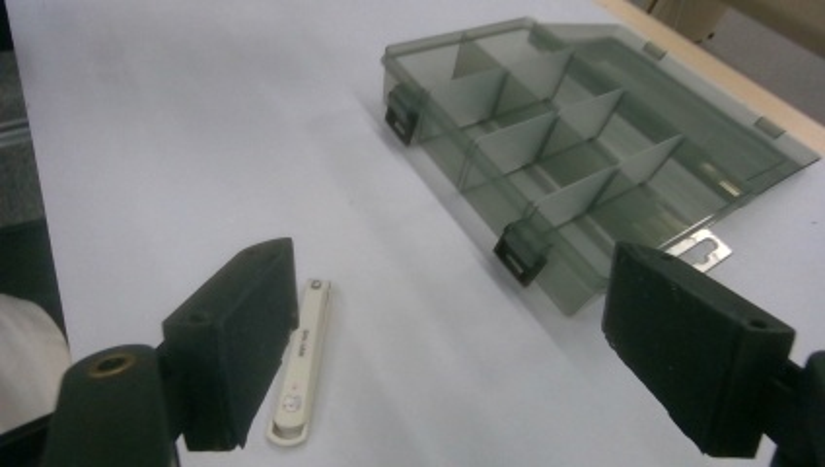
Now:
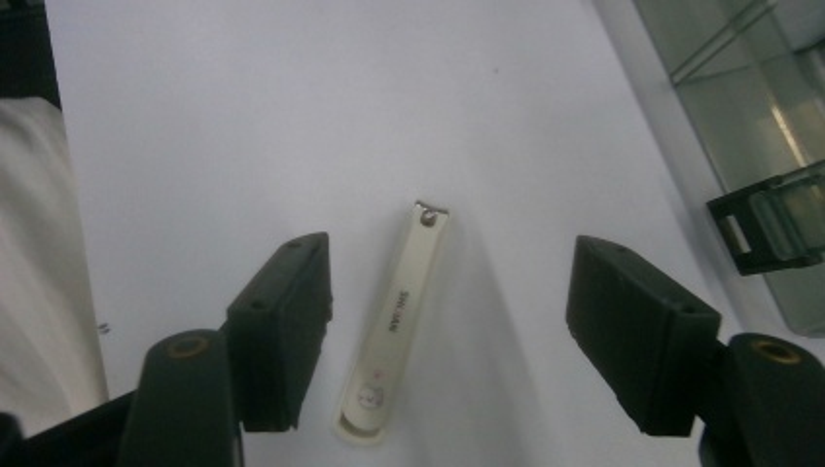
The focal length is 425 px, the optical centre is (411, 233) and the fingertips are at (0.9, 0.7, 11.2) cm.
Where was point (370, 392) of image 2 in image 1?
[291, 399]
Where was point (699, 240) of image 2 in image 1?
[498, 274]
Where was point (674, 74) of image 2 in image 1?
[459, 187]
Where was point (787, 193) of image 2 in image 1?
[519, 231]
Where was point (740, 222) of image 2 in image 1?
[512, 256]
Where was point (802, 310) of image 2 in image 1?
[566, 299]
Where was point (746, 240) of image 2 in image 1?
[518, 265]
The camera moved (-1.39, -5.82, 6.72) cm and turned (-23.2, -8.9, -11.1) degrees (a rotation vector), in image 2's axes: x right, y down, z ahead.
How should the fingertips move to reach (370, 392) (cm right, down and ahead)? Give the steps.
Match in image 1: (291, 399)
Lens distortion: small
With the camera's turn undone = (291, 399) rotated by (23.2, 8.9, 11.1) degrees = (354, 200)
Disparity in y = 200 - 392 = -192 px
Pixels from centre = 200 - 233 = -33 px
Depth = (focal length * move down - pixels from centre * move ahead) / disparity = (425 * (-5.82) - (-33) * 6.72) / (-192) = (-2473.5 - (-221.76)) / (-192) = -2251.74 / (-192) = 11.7 cm
Right of the camera = (x - centre x) * depth / focal length = (370 - 411) * 11.7 / 425 = -1.1 cm
Down from the camera = (y - centre y) * depth / focal length = (392 - 233) * 11.7 / 425 = 4.4 cm
Offset = (right, down, depth) - fingertips = (-1.1, 4.4, 11.7) - (0.9, 0.7, 11.2) = (-2.0, 3.7, 0.5) cm
Is that point where the fingertips would close? no
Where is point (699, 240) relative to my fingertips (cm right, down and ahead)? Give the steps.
Match in image 1: (498, 274)
Lens distortion: small
With the camera's turn undone = (498, 274) rotated by (23.2, 8.9, 11.1) degrees = (582, 121)
Disparity in y = 121 - 240 = -119 px
Pixels from centre = 121 - 233 = -112 px
Depth = (focal length * move down - pixels from centre * move ahead) / disparity = (425 * (-5.82) - (-112) * 6.72) / (-119) = (-2473.5 - (-752.64)) / (-119) = -1720.86 / (-119) = 14.5 cm
Right of the camera = (x - centre x) * depth / focal length = (699 - 411) * 14.5 / 425 = 9.8 cm
Down from the camera = (y - centre y) * depth / focal length = (240 - 233) * 14.5 / 425 = 0.2 cm
Offset = (right, down, depth) - fingertips = (9.8, 0.2, 14.5) - (0.9, 0.7, 11.2) = (8.9, -0.5, 3.3) cm
Is that point where the fingertips would close? no
